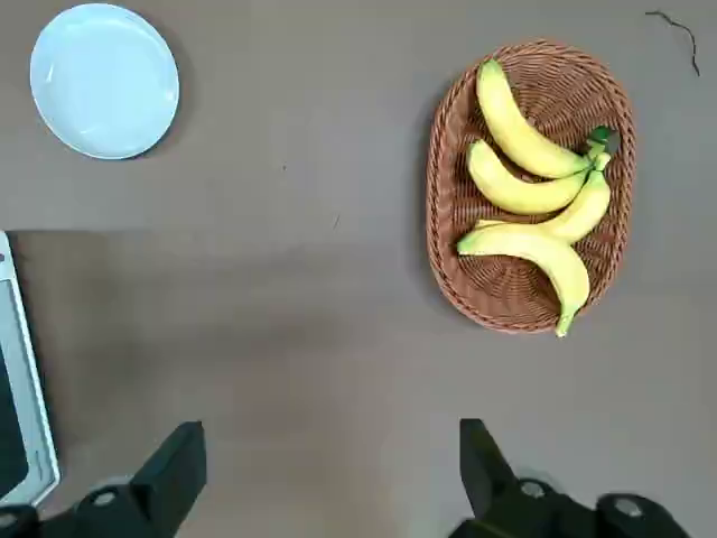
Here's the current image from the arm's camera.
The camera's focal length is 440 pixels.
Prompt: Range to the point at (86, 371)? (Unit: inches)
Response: roughly 23.7 inches

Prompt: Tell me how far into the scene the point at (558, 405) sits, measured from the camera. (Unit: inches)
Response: roughly 24.0 inches

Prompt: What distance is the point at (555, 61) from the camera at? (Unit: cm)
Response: roughly 48.8 centimetres

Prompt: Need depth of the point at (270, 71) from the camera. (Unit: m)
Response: roughly 0.543 metres

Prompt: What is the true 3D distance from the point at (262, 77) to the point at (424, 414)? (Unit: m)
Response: roughly 0.498 metres

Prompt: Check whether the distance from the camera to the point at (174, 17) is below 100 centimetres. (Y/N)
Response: Y

